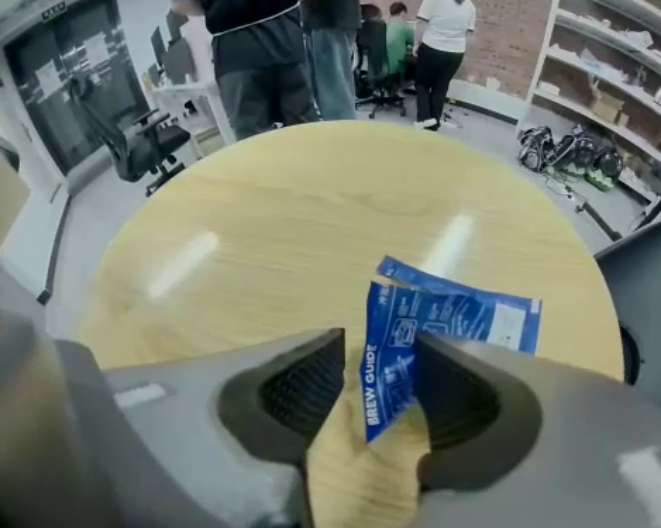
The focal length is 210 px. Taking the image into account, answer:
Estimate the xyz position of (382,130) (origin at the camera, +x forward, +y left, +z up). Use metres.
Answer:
(0.296, -0.078, 0.217)

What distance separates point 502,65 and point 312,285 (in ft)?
10.77

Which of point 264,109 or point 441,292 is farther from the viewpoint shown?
point 264,109

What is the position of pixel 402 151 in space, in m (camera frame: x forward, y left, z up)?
(0.255, -0.095, 0.155)

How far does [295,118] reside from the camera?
826 millimetres

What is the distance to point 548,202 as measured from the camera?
0.17 m

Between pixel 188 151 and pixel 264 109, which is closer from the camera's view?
pixel 264 109

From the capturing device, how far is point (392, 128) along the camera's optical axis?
11.65 inches

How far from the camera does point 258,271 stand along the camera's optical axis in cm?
18.4

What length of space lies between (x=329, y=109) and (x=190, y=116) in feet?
6.01

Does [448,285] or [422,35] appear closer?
[448,285]

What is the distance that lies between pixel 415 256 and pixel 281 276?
111 mm

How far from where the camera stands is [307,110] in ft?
2.62

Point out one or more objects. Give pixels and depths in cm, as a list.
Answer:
- blue packet (448,321): 12.6 cm

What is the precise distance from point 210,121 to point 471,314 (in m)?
2.32

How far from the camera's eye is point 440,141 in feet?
0.85

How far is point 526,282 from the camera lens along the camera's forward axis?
131 mm

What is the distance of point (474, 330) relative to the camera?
11.9cm
